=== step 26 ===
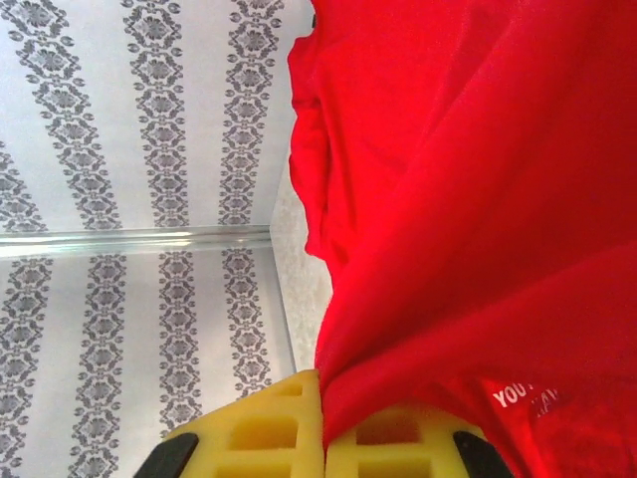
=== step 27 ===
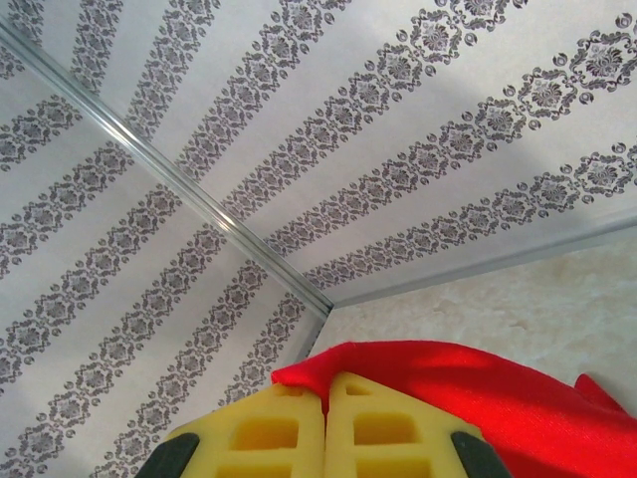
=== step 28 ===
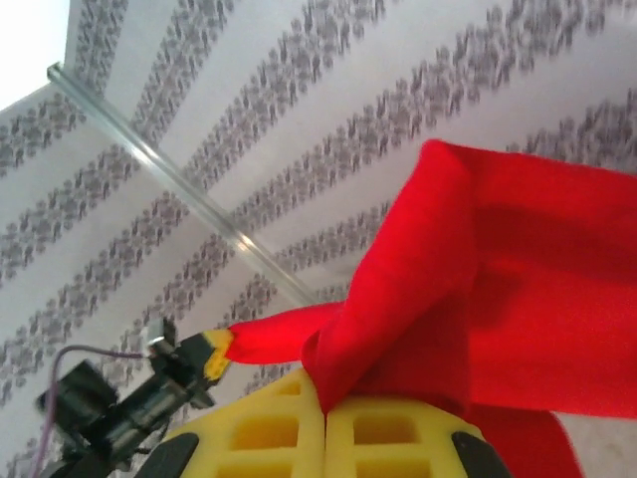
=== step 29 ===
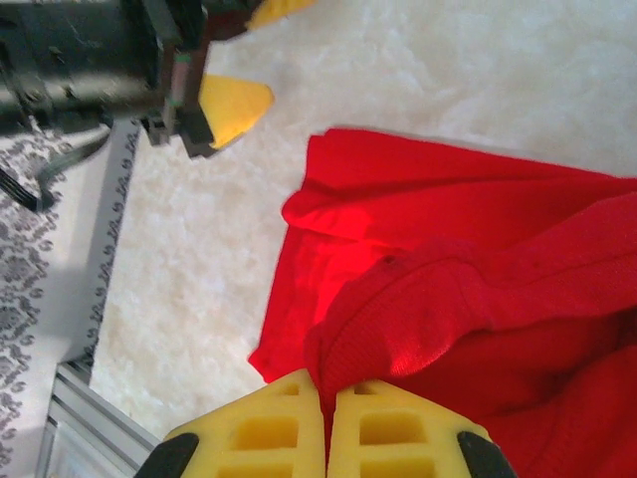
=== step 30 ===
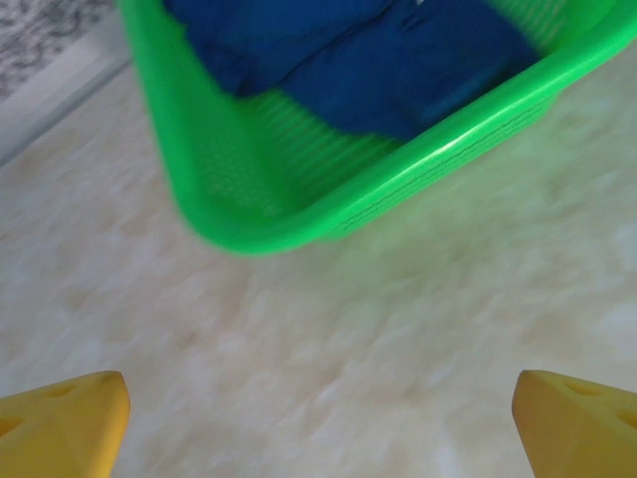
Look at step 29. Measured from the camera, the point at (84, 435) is 467 mm away.
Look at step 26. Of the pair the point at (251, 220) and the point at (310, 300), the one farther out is the point at (251, 220).
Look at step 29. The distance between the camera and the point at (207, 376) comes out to 374 mm.
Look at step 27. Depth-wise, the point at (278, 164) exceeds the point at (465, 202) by 129 mm.
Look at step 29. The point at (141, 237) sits 439 mm from the camera.
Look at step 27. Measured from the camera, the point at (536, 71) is 441 mm away.
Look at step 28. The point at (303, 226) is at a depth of 770 mm.
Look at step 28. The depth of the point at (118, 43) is 638 mm.
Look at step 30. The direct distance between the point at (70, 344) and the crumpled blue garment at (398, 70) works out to 359 mm.
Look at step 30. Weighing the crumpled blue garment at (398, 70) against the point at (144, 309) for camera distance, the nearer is the crumpled blue garment at (398, 70).
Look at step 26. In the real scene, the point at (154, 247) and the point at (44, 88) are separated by 379 mm, point to point.
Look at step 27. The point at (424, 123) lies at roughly 553 mm from the camera.
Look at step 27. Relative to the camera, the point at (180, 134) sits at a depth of 805 mm.
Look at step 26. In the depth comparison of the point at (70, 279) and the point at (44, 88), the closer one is the point at (44, 88).
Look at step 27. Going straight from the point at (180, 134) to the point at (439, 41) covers 548 mm.
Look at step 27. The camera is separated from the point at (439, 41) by 465 mm.
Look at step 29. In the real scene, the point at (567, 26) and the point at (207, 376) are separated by 395 mm, point to point.
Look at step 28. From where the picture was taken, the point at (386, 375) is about 80 mm away.
